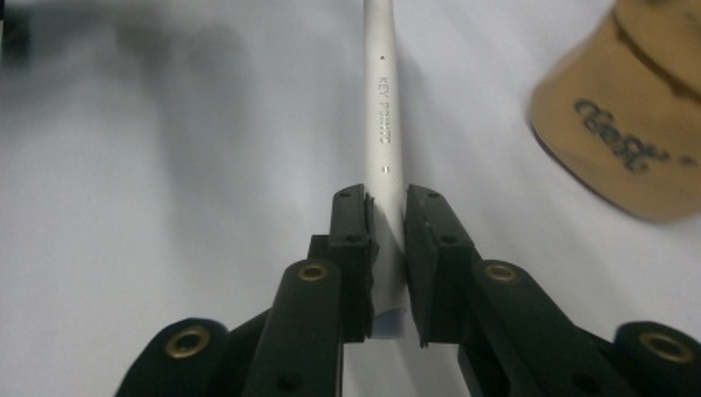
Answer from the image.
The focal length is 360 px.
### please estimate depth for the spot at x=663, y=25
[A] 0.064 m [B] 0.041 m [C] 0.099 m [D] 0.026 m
C

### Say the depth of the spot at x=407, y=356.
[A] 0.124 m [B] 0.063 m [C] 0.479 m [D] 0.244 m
A

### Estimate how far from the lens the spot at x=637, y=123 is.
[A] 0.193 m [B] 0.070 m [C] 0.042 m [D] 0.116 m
D

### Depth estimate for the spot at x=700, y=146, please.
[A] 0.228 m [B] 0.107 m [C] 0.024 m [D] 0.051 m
B

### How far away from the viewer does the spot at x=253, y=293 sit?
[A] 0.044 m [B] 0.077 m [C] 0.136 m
C

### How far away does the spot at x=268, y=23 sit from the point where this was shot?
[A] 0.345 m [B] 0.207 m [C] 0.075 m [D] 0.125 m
B

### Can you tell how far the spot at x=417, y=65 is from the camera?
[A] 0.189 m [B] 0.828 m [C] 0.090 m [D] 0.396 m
A

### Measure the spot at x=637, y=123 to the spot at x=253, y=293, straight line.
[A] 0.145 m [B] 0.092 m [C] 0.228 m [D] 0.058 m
A

